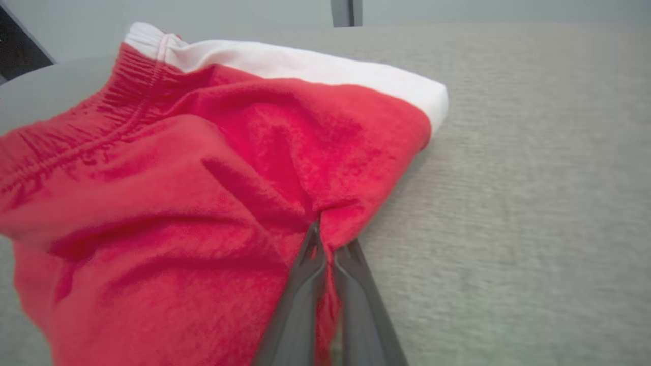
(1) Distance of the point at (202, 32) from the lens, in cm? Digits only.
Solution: 62.8
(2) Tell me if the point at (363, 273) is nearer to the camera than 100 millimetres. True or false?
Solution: true
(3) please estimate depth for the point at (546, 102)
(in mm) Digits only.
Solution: 137
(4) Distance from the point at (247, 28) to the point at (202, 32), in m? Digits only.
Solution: 0.132
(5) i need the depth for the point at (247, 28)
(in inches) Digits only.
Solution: 23.4
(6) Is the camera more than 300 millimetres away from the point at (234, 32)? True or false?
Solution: true
